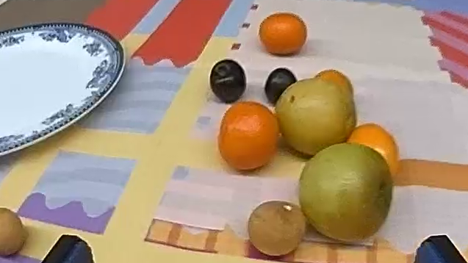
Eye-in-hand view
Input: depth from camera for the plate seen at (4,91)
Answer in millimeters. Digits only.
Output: 344
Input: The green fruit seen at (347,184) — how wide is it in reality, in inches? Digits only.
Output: 1.8
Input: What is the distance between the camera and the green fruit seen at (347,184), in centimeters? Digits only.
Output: 20.4
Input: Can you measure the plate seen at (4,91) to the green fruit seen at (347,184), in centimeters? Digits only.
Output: 29.6
